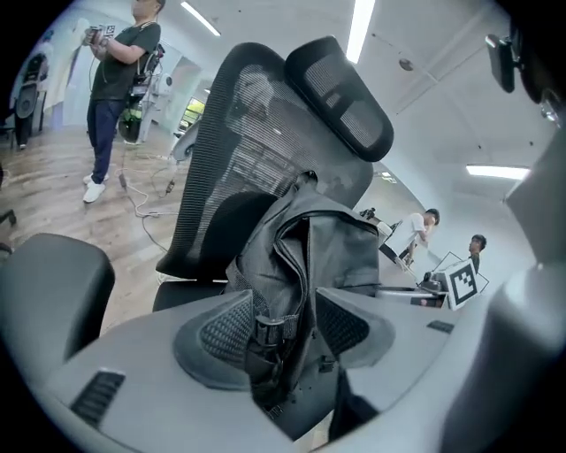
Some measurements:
Operator: distance from the chair at column 238, row 132 to point column 403, row 206, in m?
Robot: 5.079
